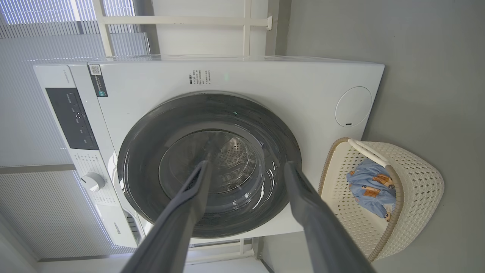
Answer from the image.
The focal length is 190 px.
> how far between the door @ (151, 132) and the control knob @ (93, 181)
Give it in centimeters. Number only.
23.1
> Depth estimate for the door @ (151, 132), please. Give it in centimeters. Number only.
40.3
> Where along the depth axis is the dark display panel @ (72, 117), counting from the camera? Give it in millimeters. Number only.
405
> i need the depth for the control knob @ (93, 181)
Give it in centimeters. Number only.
46.9
